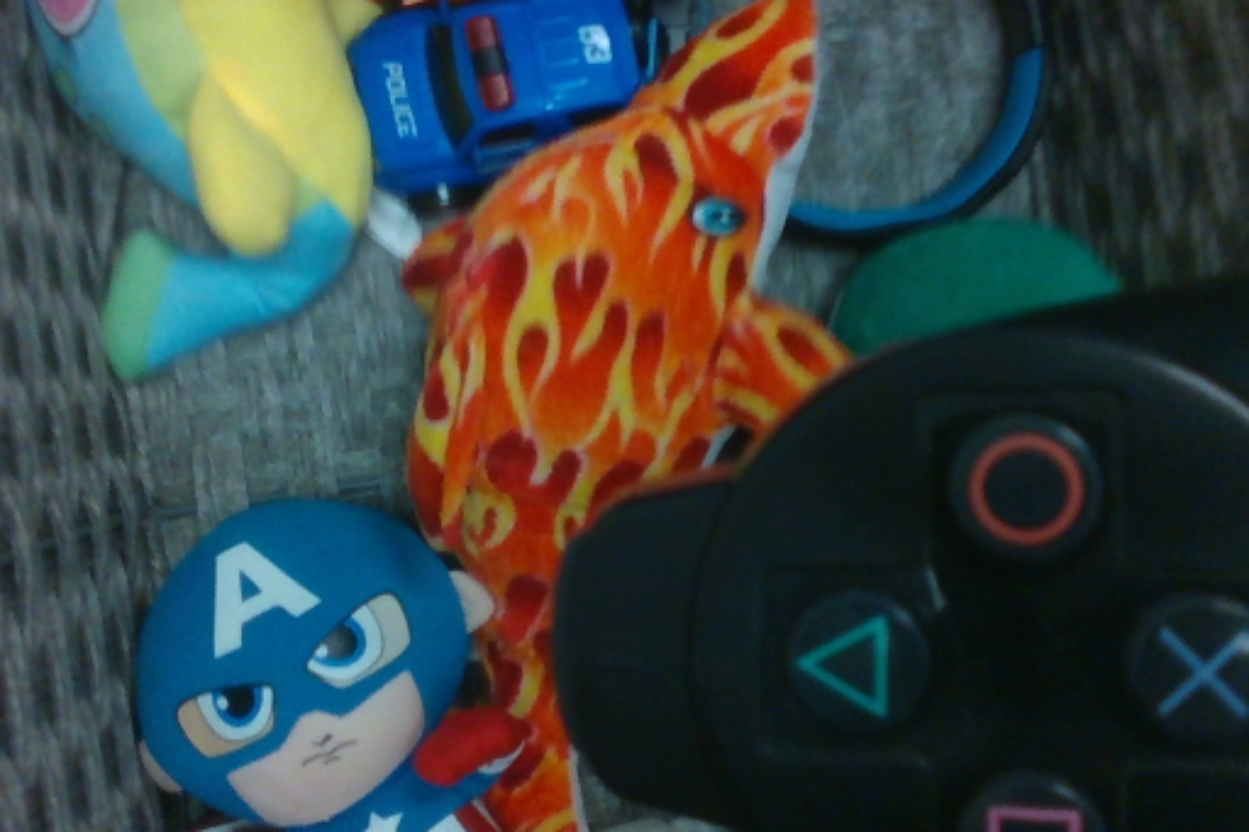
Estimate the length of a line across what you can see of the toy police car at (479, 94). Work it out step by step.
Physical span ≈ 9.1 cm
Endpoints: (370, 118), (637, 60)
Span in pixels = √((637 - 370)² + (118 - 60)²) = 273 px
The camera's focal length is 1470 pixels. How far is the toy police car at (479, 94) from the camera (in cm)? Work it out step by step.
Distance = focal length · physical span / span in pixels = 1470 · 9.1 / 273 = 49.0 cm
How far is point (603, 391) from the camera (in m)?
0.457
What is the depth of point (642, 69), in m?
0.496
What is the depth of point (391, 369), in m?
0.522
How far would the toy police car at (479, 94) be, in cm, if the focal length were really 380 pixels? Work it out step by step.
Distance = focal length · physical span / span in pixels = 380 · 9.1 / 273 = 12.7 cm
